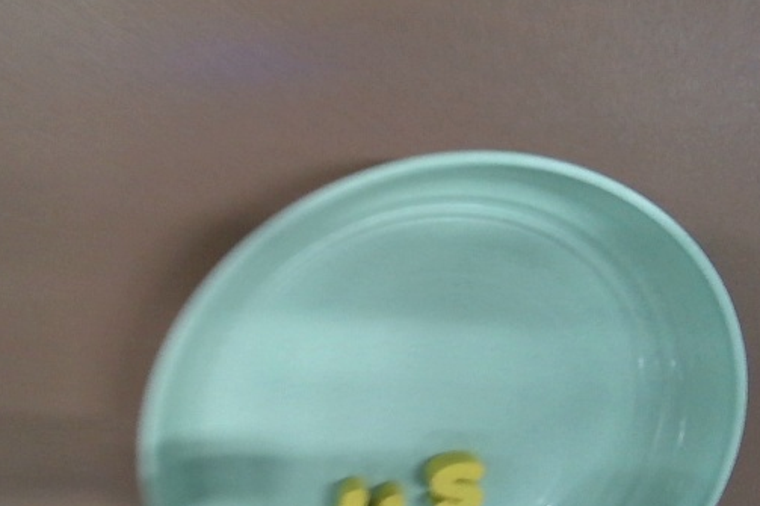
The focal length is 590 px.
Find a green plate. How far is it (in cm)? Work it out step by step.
Location: (496, 304)
Endpoints: (141, 487), (742, 340)
Apparent span = √((742 − 141)² + (487 − 340)²) = 619 px
True span ≈ 19.5 cm
Depth = focal length × true span ÷ apparent span = 590 × 19.5 ÷ 619 = 18.6 cm
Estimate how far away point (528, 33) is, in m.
0.174
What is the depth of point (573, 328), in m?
0.200
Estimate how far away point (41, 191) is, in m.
0.181
